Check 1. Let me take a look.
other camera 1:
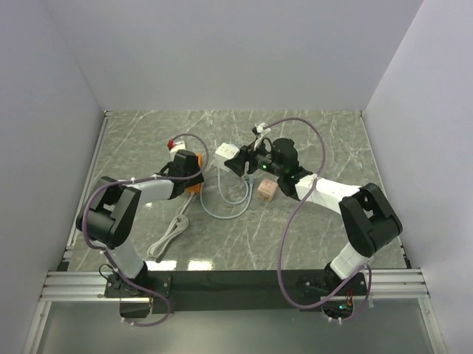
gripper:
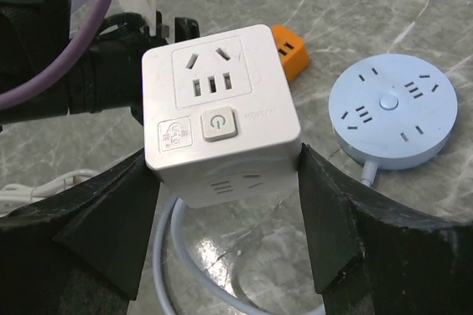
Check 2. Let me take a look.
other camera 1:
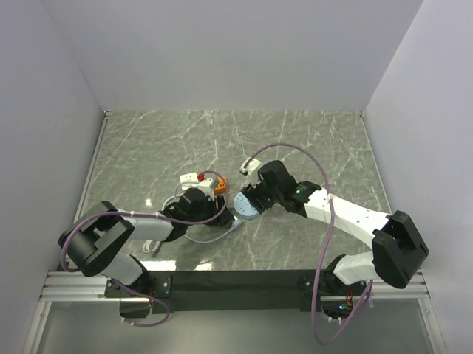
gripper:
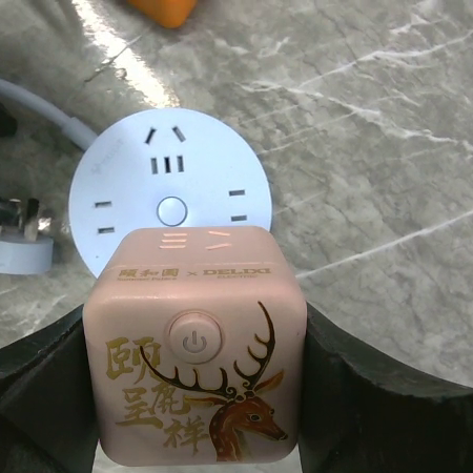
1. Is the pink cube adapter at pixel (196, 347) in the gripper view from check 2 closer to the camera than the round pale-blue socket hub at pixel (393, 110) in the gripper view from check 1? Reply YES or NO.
YES.
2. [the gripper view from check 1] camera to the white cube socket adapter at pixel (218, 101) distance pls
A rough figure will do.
~129 mm.
